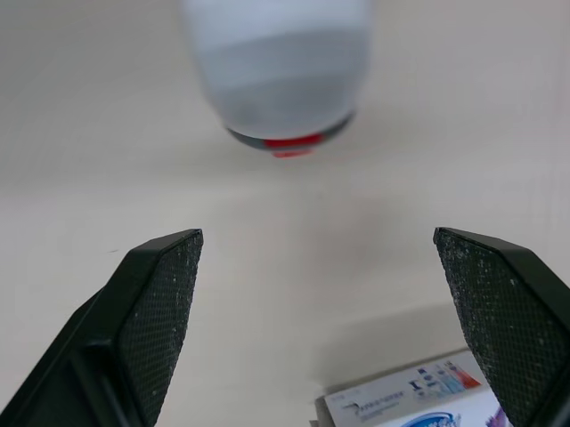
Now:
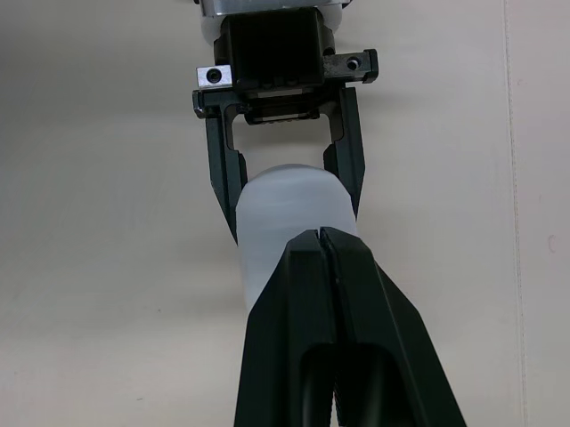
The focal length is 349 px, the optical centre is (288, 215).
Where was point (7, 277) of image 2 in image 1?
out of view
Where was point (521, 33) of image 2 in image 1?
out of view
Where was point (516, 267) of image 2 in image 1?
[557, 82]
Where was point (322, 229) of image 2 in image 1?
on the gripper
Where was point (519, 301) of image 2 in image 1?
[556, 124]
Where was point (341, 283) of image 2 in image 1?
on the gripper
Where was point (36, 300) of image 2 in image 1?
out of view
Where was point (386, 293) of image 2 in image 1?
on the gripper
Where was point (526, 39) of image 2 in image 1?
out of view
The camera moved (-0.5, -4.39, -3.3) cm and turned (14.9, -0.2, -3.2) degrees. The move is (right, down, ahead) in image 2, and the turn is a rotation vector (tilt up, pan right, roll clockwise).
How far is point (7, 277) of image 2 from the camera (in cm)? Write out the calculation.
Match in image 1: out of view, so can't triangulate
Depth ~ 18.3 cm
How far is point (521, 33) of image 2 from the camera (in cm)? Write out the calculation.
Match in image 1: out of view, so can't triangulate
Depth ~ 22.3 cm
